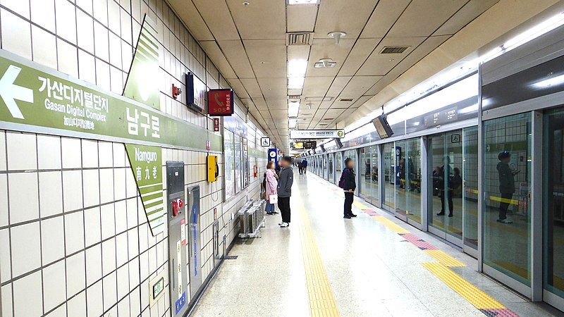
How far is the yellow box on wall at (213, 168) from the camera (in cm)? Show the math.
Edge pixels: (212, 154), (213, 182)
Real size ≈ 35.2 cm
Size in the image = √((213 − 212)² + (182 − 154)²) = 28 px
Focal length ≈ 330 px
Depth = focal length × real size / size in the image = 330 × 35.2 / 28 = 414.9 cm
